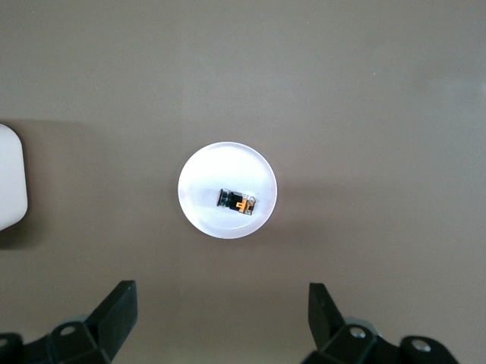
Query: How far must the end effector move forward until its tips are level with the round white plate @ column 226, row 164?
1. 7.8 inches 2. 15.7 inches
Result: 2
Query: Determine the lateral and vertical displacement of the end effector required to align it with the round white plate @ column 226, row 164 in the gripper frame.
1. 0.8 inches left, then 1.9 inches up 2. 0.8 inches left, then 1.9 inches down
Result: 1
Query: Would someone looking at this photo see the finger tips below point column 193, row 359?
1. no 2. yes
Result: 1
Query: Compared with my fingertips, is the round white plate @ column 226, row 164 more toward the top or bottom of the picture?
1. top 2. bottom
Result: 1
